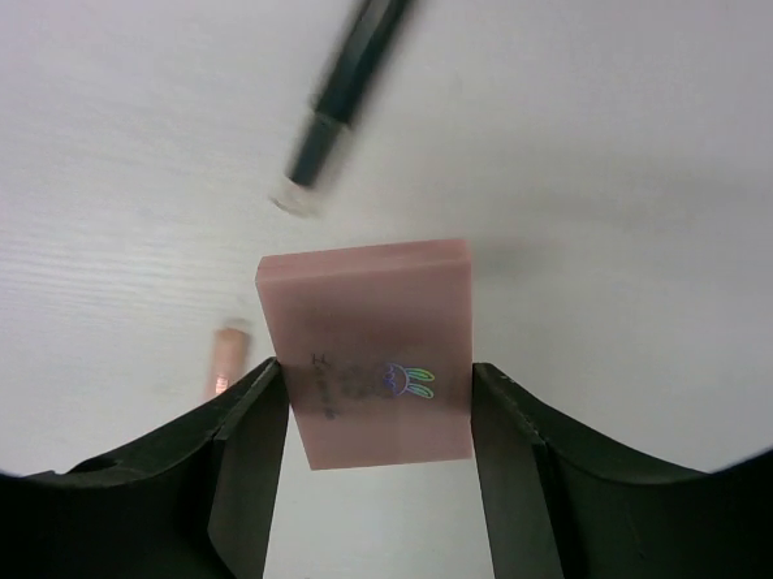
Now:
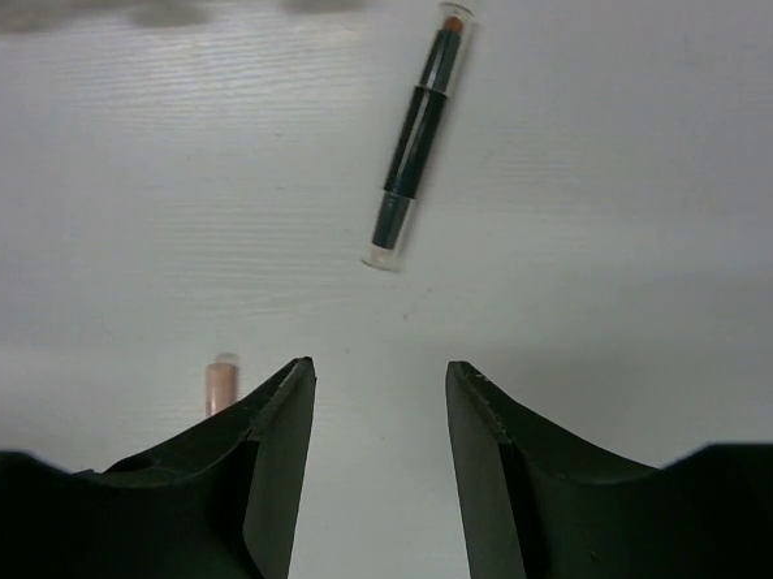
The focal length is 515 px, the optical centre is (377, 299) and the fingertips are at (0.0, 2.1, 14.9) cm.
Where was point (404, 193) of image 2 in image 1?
[337, 115]
